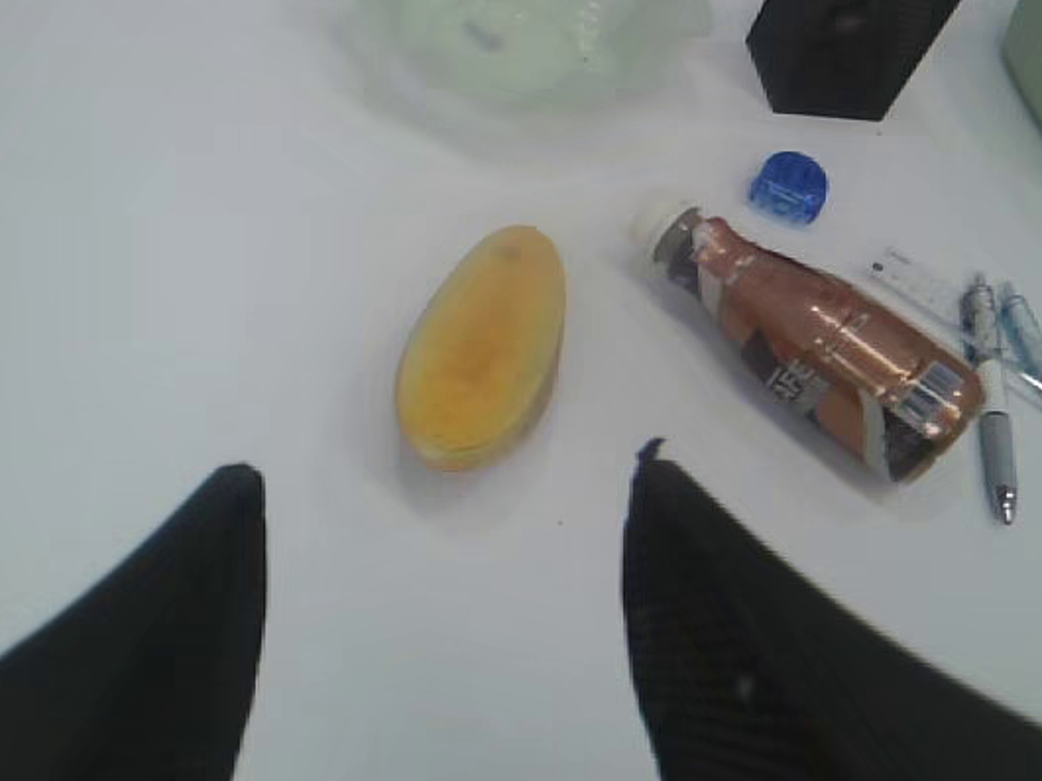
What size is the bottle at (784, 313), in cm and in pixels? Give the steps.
Actual span: about 15.8 cm
Opposite edges: (649, 210), (952, 442)
Apparent span = sqrt((952 - 649)^2 + (442 - 210)^2) = 382 px
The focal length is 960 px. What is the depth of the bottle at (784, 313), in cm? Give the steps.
Depth = focal length * actual span / apparent span = 960 * 15.8 / 382 = 39.7 cm
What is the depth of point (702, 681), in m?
0.092
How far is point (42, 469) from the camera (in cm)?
37.4
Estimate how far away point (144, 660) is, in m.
0.076
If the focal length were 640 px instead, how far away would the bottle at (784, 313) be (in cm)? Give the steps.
Depth = focal length * actual span / apparent span = 640 * 15.8 / 382 = 26.5 cm
